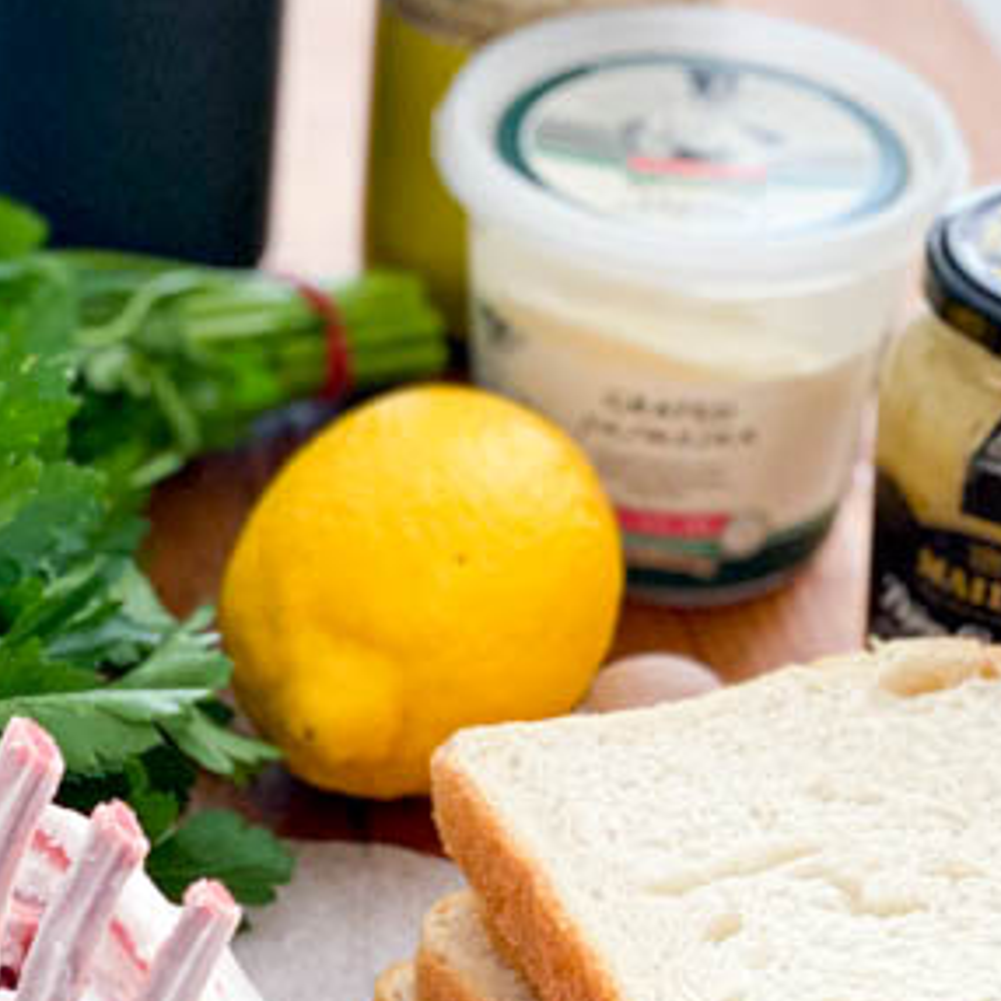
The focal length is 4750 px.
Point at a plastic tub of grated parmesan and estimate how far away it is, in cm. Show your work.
Pixel: (694, 264)
Edges: (659, 12), (743, 593)
Apparent size = sqrt((743 - 659)^2 + (593 - 12)^2) = 587 px
True size: about 11.5 cm
Depth = focal length * true size / apparent size = 4750 * 11.5 / 587 = 93.1 cm
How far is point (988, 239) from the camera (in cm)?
86.3
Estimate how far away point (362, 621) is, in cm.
86.4
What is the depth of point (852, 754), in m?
0.842
